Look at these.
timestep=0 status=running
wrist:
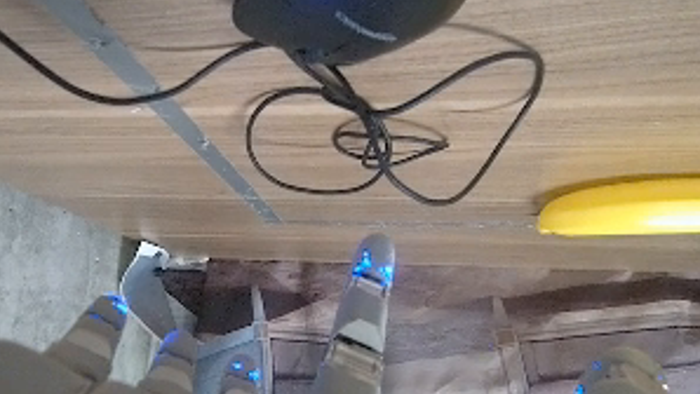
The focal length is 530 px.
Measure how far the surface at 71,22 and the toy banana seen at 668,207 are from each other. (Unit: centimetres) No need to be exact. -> 36
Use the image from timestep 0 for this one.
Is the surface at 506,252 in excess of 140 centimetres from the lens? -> nope
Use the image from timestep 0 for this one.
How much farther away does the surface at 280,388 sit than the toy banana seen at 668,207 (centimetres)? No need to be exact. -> 38
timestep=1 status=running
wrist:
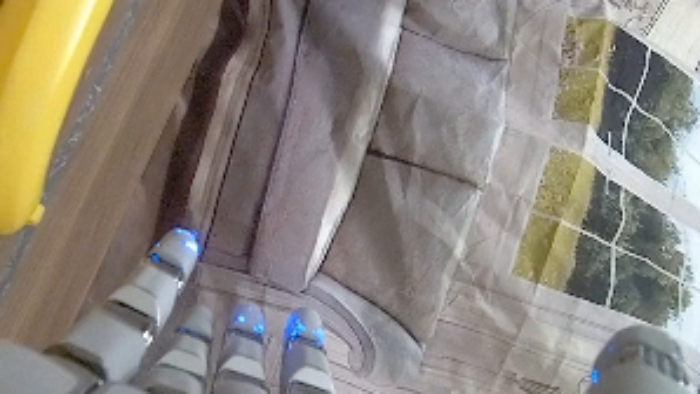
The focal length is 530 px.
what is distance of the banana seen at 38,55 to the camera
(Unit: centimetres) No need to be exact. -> 20
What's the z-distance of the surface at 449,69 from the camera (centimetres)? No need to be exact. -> 70
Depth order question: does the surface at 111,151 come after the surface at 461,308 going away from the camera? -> nope
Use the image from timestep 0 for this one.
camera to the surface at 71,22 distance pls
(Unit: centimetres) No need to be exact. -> 23
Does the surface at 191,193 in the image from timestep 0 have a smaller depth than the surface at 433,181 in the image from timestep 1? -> yep
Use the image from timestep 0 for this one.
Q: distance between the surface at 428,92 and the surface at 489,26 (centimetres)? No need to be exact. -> 5
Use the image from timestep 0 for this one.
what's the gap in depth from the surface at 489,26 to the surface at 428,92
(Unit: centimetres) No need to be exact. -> 4
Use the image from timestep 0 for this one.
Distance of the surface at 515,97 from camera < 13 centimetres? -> nope
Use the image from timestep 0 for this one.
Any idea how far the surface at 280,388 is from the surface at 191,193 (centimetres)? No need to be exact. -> 40
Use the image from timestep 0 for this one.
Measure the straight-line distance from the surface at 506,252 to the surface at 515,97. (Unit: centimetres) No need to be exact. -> 41
